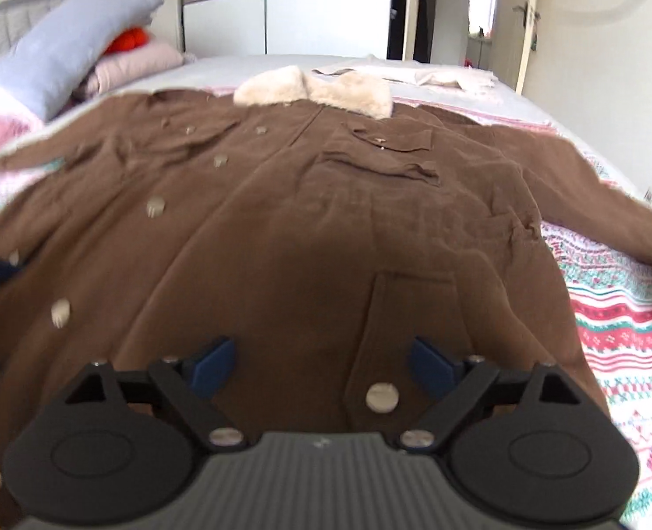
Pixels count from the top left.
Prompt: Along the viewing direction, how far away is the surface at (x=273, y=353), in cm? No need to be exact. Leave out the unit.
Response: 15

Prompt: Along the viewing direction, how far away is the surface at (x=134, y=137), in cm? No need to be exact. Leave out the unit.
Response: 38

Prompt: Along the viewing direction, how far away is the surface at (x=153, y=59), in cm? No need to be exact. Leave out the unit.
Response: 105

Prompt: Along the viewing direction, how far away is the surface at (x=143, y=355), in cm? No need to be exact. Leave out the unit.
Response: 13

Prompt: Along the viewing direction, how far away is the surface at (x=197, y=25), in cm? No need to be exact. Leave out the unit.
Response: 187

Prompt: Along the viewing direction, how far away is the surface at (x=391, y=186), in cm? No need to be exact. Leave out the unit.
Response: 26

